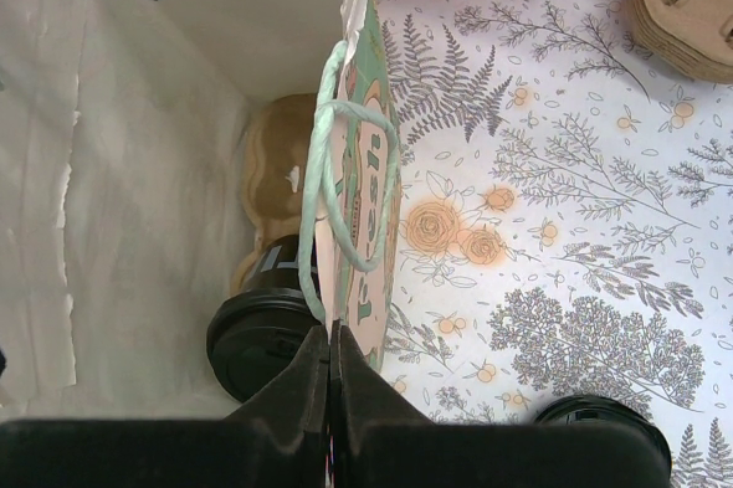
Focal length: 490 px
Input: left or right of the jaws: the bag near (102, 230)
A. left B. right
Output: A
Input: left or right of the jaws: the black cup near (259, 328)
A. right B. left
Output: B
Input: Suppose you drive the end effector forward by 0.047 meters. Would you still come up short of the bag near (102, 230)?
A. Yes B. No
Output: A
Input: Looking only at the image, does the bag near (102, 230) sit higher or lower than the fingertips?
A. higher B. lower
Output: A
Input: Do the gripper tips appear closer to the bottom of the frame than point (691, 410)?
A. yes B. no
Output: B
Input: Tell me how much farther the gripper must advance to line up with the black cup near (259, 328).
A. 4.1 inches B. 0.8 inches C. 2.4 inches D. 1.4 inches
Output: C
